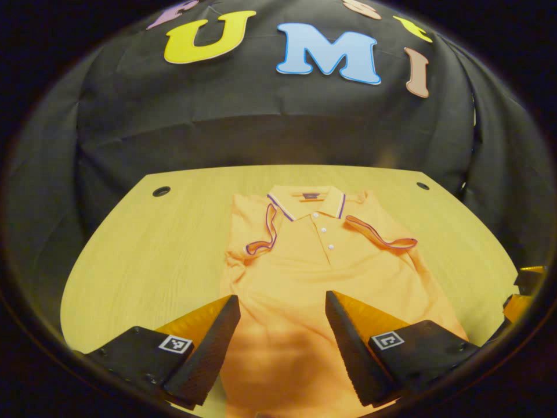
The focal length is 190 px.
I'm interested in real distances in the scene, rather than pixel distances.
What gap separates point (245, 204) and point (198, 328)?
12.54 inches

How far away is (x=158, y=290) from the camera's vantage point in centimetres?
21.0

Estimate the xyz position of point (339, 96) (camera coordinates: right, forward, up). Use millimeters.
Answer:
(198, 483, 426)

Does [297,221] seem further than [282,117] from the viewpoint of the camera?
No

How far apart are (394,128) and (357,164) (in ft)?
0.76

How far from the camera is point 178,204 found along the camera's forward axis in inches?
16.59

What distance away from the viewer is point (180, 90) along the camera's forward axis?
45.6 cm

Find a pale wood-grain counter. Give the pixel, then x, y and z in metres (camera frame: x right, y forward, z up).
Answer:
(141, 255), at (-0.258, 0.267, -0.097)

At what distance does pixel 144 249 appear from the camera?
0.28m

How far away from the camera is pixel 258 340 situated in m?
0.16

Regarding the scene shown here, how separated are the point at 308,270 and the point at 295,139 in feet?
1.68

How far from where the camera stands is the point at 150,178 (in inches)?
21.82

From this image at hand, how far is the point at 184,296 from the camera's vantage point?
209mm

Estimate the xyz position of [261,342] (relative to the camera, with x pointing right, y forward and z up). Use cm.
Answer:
(-2.0, 16.0, -17.2)

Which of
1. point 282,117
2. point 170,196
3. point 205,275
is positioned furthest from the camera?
point 282,117

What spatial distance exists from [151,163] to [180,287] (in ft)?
2.05

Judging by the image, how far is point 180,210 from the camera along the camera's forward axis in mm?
402
